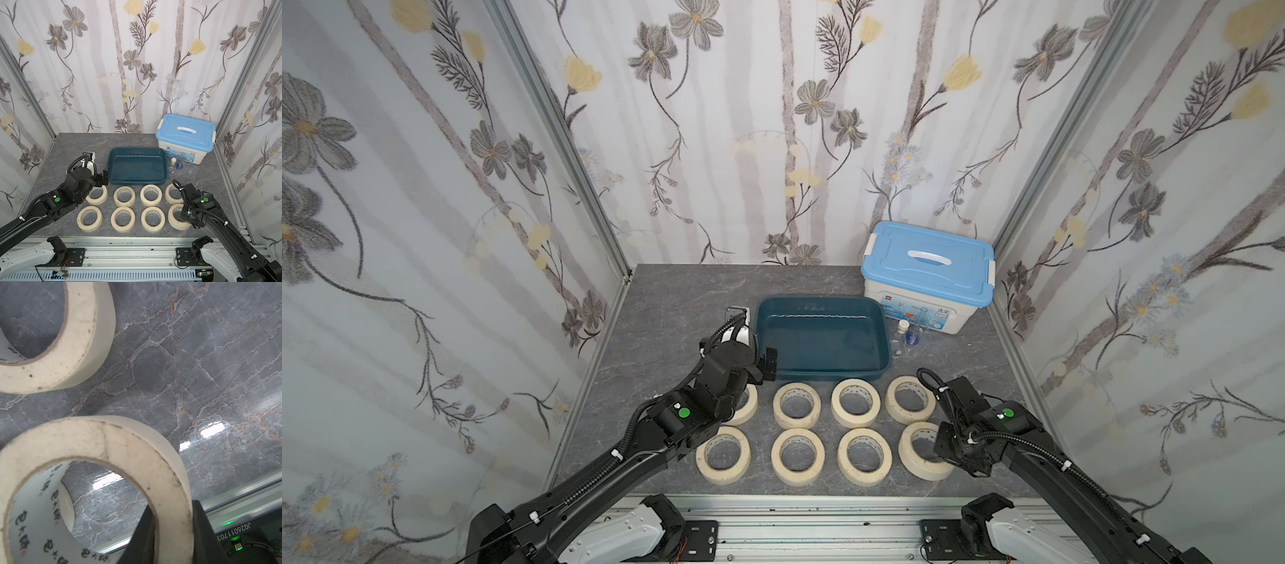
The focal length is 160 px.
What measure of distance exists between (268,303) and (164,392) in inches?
4.44

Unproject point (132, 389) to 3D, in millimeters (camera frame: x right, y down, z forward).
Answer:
(-6, -29, 151)

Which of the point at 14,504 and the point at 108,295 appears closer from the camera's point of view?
the point at 14,504

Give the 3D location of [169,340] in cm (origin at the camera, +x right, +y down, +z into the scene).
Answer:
(2.5, -6.7, 13.5)

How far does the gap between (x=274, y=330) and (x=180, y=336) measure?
0.084 m

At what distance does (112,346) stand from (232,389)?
0.377 feet

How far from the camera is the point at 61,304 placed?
143 millimetres

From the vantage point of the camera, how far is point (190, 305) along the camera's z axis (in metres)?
0.126

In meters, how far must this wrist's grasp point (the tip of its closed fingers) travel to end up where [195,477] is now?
0.080

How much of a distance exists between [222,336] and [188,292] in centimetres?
4.4

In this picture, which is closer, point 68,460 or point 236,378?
point 68,460

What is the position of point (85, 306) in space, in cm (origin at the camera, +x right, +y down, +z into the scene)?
(-3.4, -6.8, 10.6)

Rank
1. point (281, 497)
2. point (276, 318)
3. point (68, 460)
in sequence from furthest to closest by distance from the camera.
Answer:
1. point (281, 497)
2. point (276, 318)
3. point (68, 460)

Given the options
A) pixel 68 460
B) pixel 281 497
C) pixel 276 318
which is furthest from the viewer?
pixel 281 497

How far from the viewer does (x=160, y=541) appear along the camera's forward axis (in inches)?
3.03

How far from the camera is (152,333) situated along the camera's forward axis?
0.446 ft

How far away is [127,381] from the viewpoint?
150 mm

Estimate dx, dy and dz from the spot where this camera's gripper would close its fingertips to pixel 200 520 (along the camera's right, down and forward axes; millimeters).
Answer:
(10, -4, -19)

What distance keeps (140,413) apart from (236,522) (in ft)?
0.525

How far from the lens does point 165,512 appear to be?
0.246 feet

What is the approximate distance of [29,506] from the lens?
103mm

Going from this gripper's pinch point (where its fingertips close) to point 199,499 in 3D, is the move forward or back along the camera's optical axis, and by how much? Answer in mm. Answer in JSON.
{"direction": "forward", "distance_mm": 75}

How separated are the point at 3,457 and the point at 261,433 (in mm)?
192

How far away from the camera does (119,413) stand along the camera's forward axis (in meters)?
0.159

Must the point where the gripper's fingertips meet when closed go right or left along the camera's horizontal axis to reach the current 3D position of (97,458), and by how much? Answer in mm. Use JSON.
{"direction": "left", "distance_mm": 39}

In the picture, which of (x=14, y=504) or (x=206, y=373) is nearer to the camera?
(x=14, y=504)

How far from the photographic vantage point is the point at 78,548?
4.76 inches
